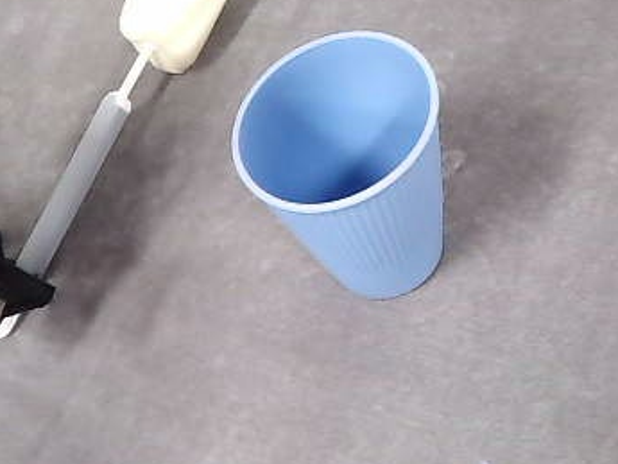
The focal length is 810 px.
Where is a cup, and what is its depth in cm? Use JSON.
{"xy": [348, 167], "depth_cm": 39.3}
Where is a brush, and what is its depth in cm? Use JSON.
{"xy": [79, 185], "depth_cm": 49.0}
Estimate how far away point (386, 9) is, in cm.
46.6
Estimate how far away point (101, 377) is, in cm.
44.3
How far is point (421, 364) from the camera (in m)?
0.376
